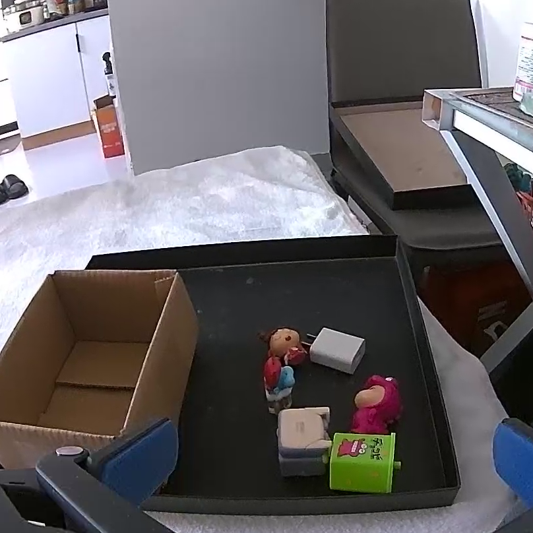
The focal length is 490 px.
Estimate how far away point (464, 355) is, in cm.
49.0
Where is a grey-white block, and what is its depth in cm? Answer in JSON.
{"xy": [301, 441], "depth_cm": 37.1}
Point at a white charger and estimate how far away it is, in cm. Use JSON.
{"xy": [337, 349], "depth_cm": 47.6}
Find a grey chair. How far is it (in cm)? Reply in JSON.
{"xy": [400, 66], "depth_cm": 99.5}
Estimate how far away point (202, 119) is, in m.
1.719
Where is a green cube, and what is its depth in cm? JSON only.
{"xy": [363, 462], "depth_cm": 35.2}
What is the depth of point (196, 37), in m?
1.522
